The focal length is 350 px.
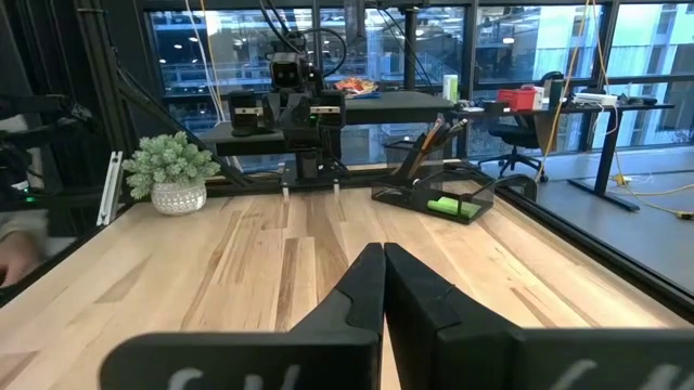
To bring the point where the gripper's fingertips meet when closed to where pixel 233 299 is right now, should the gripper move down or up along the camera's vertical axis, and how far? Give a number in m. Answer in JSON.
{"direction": "down", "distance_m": 0.099}

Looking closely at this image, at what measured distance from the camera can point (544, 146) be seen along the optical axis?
9.889ft

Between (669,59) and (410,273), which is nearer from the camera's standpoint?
(410,273)

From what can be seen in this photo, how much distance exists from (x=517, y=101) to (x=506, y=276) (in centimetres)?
220.3

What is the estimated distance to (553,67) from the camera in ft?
11.844

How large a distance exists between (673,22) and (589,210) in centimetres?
244.0

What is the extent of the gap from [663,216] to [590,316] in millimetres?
2989

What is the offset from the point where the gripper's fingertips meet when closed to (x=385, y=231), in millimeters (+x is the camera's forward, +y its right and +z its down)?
(443, 40, 37)

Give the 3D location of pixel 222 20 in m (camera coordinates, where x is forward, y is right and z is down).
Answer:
(2.999, -1.116, -1.501)

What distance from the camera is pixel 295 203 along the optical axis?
682mm

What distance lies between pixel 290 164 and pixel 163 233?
14.30 inches

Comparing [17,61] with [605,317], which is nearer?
[605,317]

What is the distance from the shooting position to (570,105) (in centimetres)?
247.0

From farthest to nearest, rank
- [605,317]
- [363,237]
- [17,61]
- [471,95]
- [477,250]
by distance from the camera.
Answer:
[471,95]
[17,61]
[363,237]
[477,250]
[605,317]

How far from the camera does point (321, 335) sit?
0.035 metres

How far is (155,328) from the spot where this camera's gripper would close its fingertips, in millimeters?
345

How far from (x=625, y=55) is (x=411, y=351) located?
4.707m

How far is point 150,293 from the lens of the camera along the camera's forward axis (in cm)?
41.3

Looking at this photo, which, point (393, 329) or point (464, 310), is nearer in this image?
point (464, 310)

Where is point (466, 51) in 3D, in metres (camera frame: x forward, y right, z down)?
(3.438, 1.108, -1.409)

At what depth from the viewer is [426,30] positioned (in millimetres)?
3371

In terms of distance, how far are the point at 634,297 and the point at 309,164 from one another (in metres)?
0.560

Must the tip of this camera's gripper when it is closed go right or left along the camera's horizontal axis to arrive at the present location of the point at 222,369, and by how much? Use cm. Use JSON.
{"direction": "left", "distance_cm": 2.4}

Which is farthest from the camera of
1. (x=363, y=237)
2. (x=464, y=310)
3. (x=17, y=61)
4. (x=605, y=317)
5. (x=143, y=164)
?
(x=17, y=61)

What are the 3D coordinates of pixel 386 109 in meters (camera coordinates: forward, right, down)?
(1.024, 0.096, -0.248)

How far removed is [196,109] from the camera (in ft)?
10.842

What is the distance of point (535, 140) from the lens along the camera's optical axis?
3108 millimetres
